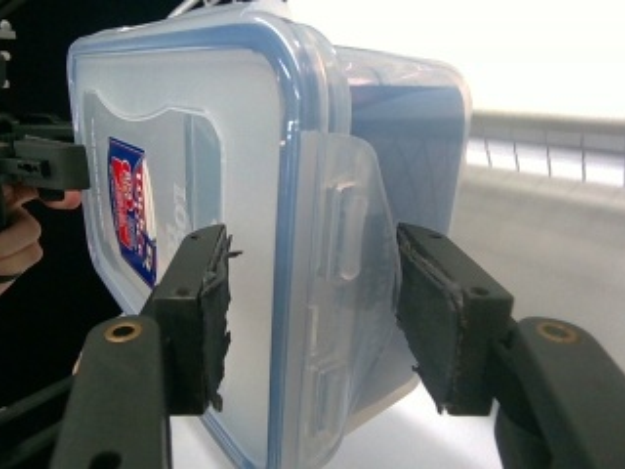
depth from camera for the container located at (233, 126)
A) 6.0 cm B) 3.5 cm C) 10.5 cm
C)
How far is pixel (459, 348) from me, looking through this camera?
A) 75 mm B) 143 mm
A)
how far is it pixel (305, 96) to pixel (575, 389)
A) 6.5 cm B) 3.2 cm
A)
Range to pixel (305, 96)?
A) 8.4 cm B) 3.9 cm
A)
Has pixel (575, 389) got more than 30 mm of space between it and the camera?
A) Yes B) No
A)
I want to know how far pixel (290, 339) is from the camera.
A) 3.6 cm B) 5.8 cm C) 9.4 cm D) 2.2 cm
C)
